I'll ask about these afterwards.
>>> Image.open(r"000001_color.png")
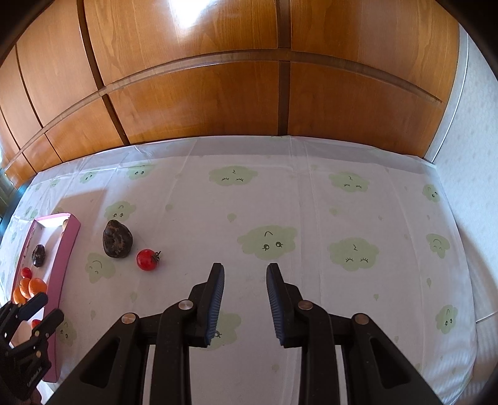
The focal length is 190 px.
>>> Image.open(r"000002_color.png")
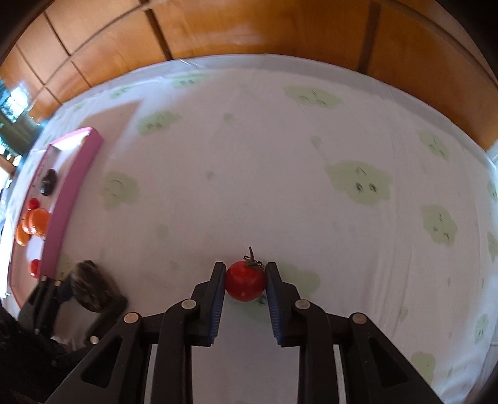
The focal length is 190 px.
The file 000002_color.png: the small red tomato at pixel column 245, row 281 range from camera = 10.4 centimeters
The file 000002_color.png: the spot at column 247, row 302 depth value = 12.2 centimeters
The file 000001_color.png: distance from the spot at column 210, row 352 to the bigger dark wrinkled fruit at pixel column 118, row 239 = 16.8 centimeters
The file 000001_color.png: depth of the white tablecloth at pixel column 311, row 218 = 23.0 centimeters
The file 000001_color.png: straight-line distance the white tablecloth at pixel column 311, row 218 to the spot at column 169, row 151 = 28.0 centimeters
